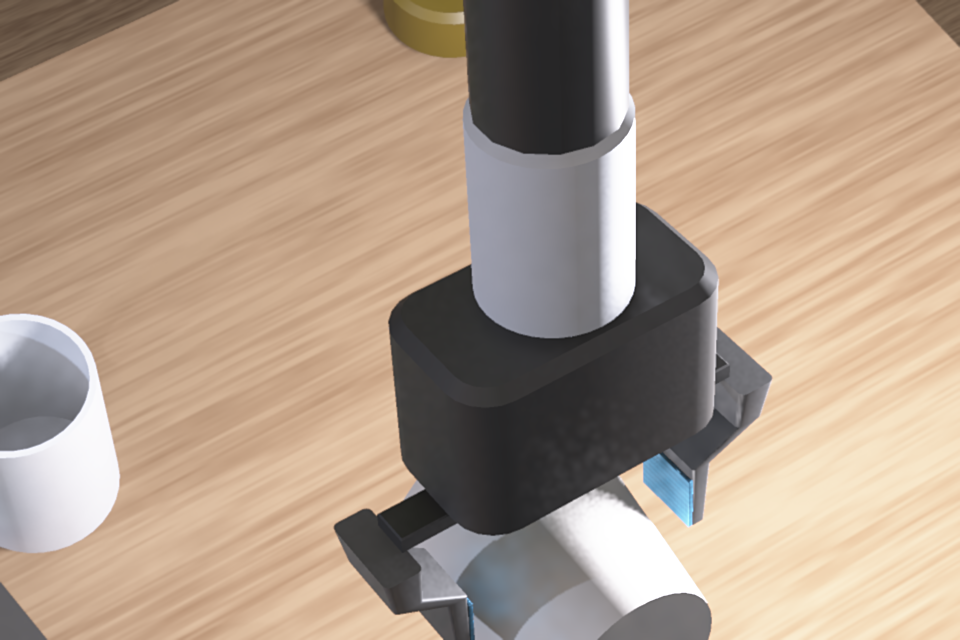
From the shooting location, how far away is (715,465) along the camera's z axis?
43.68 inches

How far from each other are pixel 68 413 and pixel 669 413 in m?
0.496

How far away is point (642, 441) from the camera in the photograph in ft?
2.217

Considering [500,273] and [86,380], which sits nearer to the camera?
[500,273]

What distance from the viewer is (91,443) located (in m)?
1.037

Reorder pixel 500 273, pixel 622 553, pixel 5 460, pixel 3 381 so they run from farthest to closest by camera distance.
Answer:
pixel 3 381 > pixel 5 460 > pixel 622 553 > pixel 500 273

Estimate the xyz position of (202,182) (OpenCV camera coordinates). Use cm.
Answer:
(-13.9, -6.9, 119.3)

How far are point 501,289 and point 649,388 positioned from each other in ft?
0.192

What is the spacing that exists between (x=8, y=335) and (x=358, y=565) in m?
0.415

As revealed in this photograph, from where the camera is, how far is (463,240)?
3.859 ft

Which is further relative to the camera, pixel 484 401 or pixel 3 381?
pixel 3 381

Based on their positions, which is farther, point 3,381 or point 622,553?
point 3,381

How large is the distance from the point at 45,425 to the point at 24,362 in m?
0.048

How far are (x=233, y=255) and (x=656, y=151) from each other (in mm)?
220

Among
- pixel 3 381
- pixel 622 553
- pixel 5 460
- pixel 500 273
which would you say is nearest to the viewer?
pixel 500 273

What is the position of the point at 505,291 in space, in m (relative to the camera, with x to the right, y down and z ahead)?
(0.007, -0.008, 0.631)

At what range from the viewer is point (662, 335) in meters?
0.652

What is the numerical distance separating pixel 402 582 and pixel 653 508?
0.442 m

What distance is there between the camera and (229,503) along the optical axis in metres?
1.095

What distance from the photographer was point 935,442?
44.02 inches

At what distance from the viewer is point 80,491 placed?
105.3cm

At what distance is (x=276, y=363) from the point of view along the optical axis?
44.72 inches

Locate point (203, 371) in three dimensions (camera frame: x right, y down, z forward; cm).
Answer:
(-13.1, 2.4, 113.3)
